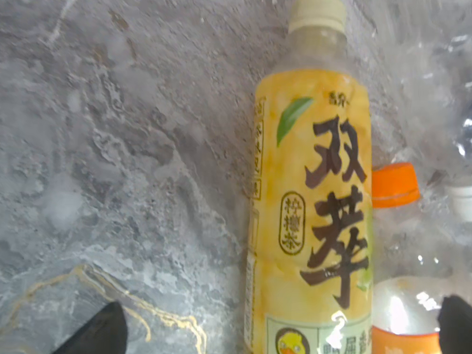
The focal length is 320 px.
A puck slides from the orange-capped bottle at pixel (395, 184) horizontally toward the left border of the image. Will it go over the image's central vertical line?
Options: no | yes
yes
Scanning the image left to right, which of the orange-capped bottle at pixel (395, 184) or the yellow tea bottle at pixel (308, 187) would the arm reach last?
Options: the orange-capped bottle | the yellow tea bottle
the orange-capped bottle
